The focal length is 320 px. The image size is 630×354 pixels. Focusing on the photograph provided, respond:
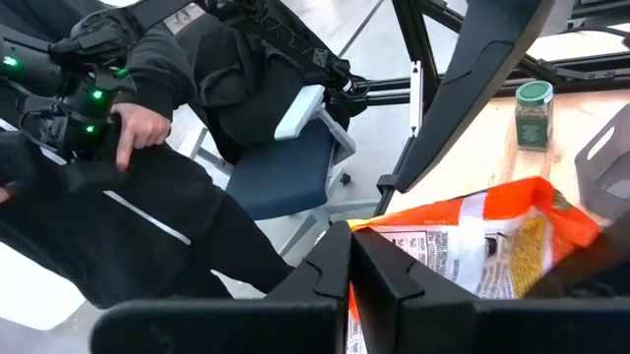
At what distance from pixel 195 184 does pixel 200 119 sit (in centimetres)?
68.7

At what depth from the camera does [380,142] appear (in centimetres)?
194.5

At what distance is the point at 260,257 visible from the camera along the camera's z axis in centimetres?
98.9

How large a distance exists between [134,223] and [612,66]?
98.5 centimetres

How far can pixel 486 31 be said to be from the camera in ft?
0.308

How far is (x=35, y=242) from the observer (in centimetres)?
65.5

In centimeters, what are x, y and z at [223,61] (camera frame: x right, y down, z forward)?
(-35.7, -45.6, 122.4)

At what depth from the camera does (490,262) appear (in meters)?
0.112

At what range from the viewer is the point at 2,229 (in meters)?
0.619

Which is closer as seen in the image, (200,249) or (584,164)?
(584,164)

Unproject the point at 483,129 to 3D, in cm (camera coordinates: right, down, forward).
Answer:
(31.4, -9.4, 59.4)

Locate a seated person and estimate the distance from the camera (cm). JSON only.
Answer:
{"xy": [149, 129], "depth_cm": 54.8}

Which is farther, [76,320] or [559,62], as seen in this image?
[76,320]

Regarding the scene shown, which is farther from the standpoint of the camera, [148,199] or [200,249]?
[200,249]

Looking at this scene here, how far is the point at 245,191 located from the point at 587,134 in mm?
1149

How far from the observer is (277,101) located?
1273 millimetres

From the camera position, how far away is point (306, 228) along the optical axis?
167.2 cm

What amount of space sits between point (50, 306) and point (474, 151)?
126.69 inches
